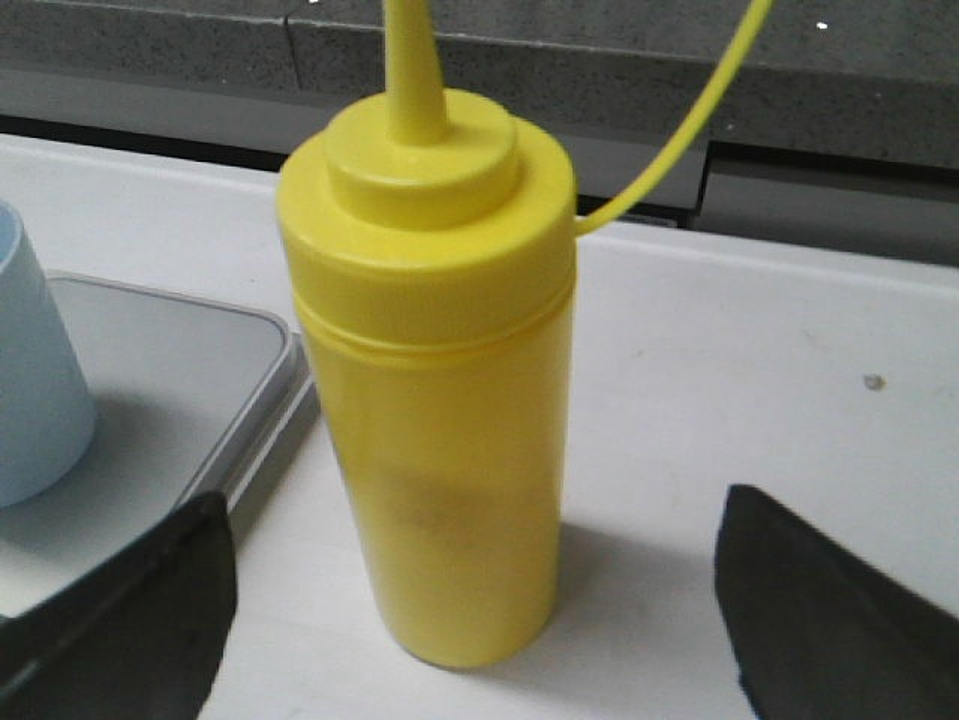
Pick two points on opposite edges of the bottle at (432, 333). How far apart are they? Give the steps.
True size ~ 5.5 cm
Opposite edges: (304, 333), (570, 333)
Apparent size = 570 - 304 = 266 px
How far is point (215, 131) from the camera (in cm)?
46.8
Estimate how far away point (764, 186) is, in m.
0.386
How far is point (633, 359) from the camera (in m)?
0.335
